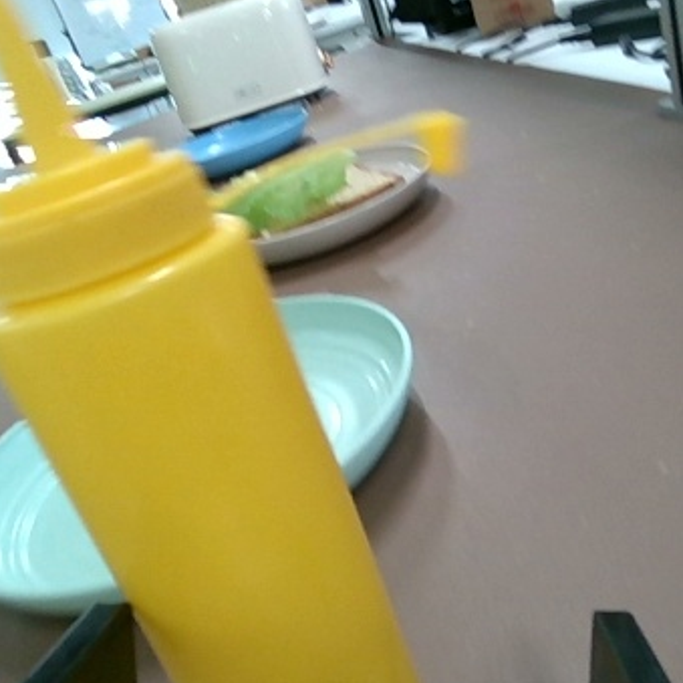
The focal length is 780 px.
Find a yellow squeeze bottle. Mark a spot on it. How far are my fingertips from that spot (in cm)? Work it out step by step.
Where the fingertips would meet: at (370, 625), depth ≈ 16.4 cm
Yellow squeeze bottle: at (127, 327), depth ≈ 10.5 cm
Ahead = object depth - fingertip depth = 10.5 - 16.4 = -5.9 cm
Right of the fingertips ≈ -2.9 cm
Down from the fingertips ≈ -6.2 cm
Distance = sqrt(ahead^2 + right^2 + down^2) = sqrt((-5.9)^2 + (-2.9)^2 + (-6.2)^2) = 9.0 cm
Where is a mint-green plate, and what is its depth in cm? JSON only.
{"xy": [17, 544], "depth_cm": 29.7}
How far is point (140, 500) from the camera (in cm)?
11.3
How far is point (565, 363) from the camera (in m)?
0.324
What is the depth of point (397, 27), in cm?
159.3
